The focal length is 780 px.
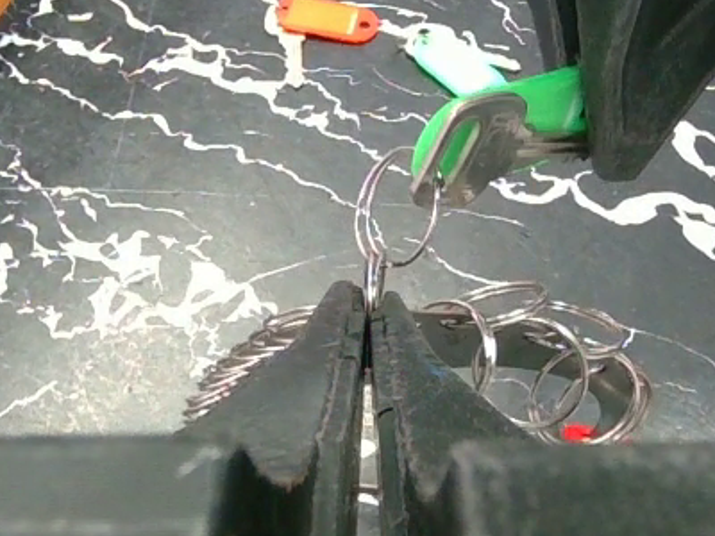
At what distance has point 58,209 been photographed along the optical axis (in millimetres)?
313

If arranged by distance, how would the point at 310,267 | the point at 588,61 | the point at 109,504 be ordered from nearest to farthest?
the point at 109,504 → the point at 588,61 → the point at 310,267

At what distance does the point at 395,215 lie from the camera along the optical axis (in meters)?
0.309

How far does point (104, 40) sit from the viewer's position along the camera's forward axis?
357mm

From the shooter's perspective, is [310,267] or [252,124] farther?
[252,124]

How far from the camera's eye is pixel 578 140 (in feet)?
0.500

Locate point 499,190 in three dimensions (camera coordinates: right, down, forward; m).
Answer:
(0.058, -0.032, 0.315)

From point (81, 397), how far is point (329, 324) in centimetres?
18.4

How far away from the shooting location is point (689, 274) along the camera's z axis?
29.5 cm

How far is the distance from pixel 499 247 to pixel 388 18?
13.2cm

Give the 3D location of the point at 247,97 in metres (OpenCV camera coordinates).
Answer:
(-0.048, -0.076, 0.339)

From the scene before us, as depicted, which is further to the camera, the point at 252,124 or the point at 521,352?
the point at 252,124

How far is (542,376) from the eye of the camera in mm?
269

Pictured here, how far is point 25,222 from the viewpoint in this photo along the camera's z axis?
12.20 inches

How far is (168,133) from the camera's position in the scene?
0.330 meters

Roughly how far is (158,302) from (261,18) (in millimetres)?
151

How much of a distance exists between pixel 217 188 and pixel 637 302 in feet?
0.562

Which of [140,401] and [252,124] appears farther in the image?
[252,124]

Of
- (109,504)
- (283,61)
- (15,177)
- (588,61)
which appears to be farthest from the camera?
(283,61)

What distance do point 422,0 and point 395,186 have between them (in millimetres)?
111

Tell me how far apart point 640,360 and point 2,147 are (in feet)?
0.888

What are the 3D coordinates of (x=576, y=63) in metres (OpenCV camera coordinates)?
(0.041, -0.038, 0.140)

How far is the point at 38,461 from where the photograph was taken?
34mm
